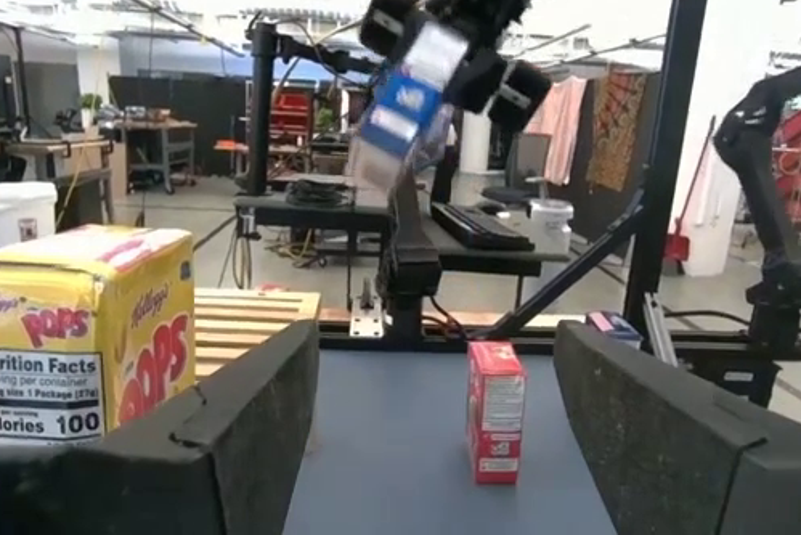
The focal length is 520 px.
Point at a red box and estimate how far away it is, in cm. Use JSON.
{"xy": [491, 423], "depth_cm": 47.8}
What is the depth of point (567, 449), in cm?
56.0
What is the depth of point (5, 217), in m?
3.45
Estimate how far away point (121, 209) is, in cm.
499.1
